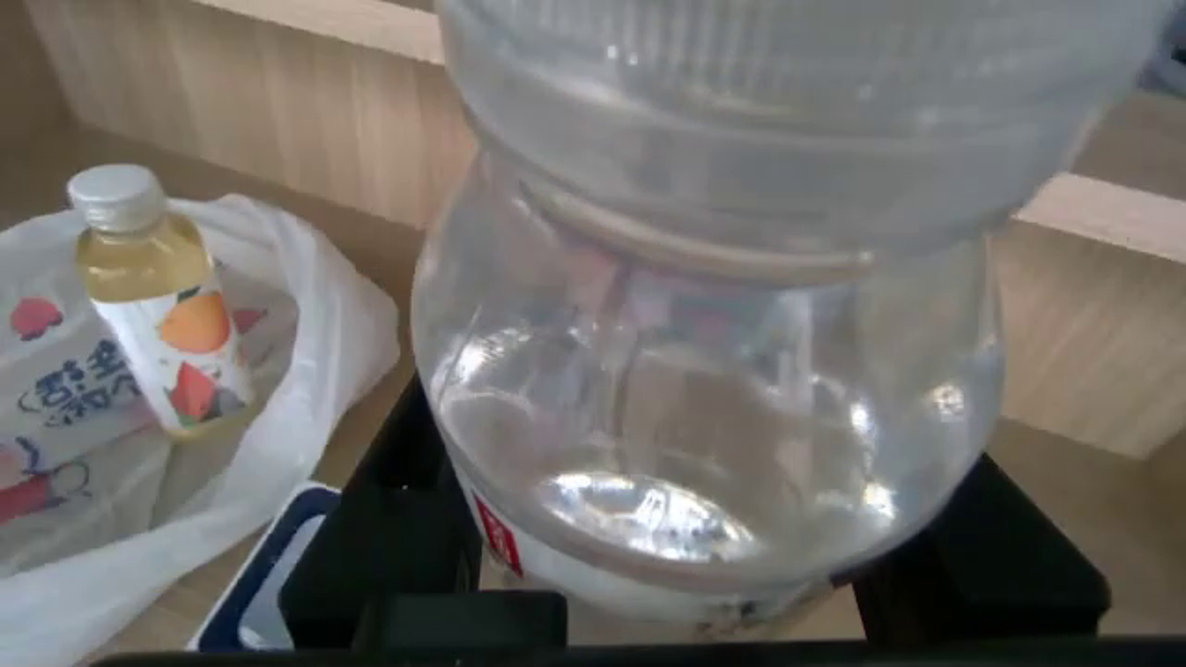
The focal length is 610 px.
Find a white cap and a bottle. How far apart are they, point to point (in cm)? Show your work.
White cap: at (117, 195), depth ≈ 30.9 cm
Bottle: at (145, 267), depth ≈ 32.4 cm
Gap across the image ≈ 3.6 cm
Depth gap = 32.4 − 30.9 = 1.5 cm
Total distance = √(gap across the image² + depth gap²) = √(3.6² + 1.5²) = 3.9 cm
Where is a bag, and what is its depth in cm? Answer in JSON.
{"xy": [100, 491], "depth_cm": 36.2}
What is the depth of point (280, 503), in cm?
33.0
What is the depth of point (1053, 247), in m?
0.40
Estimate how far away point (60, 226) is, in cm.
38.5
